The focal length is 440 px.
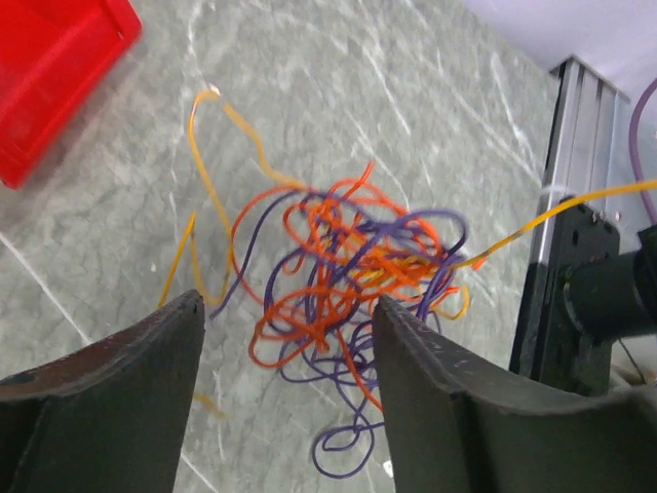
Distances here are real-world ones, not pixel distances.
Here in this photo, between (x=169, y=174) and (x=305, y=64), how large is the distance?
14.3 cm

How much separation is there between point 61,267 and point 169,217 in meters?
0.063

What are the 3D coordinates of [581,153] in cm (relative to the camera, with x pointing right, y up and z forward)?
(25.3, 9.3, 45.5)

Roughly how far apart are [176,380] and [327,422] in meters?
0.166

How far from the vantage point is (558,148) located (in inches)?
17.51

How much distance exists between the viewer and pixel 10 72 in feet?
0.775

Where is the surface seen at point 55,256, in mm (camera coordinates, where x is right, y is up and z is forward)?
(-141, -5, 221)

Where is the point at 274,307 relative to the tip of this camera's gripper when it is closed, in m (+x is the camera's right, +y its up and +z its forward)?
(-0.019, -0.018, 0.116)

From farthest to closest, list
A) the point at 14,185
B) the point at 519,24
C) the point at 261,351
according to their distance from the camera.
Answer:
the point at 519,24, the point at 261,351, the point at 14,185

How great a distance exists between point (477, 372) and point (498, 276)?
29.0cm

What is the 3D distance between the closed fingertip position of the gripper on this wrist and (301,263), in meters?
0.134

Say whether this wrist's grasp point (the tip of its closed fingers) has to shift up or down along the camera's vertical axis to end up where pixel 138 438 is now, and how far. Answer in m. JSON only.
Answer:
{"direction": "down", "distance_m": 0.020}

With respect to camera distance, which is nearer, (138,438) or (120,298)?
(138,438)

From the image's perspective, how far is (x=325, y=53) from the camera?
1.140 feet

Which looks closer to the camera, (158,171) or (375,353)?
(375,353)

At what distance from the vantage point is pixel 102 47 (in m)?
0.229

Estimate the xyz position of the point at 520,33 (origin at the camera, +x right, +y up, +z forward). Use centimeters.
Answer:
(21.0, 23.2, 49.2)

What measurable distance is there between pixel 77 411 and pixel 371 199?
10.76 inches

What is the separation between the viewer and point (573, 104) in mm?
479

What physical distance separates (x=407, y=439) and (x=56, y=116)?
0.712 ft

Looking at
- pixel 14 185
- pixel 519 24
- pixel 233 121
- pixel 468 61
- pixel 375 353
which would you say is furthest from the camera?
pixel 519 24

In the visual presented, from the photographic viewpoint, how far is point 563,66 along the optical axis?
0.508 meters

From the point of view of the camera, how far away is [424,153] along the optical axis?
36.1cm

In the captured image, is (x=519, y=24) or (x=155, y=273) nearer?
(x=155, y=273)

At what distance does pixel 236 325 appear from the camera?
252 mm

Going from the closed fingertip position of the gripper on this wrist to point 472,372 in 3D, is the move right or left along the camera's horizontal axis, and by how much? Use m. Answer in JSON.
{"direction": "right", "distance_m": 0.041}

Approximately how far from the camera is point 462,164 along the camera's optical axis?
37.6 cm
